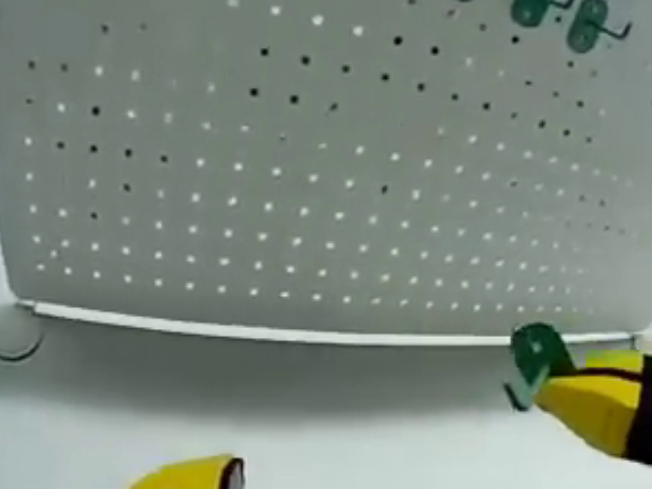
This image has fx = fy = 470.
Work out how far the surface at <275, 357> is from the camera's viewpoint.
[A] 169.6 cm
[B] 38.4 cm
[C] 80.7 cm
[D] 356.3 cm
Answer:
[B]
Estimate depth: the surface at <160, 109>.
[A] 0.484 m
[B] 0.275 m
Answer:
[B]
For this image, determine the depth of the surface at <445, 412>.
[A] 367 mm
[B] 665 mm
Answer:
[A]
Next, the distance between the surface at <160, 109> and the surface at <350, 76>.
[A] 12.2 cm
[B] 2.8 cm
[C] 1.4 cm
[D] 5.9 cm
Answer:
[A]
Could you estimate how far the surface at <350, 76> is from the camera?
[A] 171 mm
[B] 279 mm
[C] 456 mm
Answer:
[B]
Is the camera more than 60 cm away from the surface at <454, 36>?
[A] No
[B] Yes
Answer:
[A]
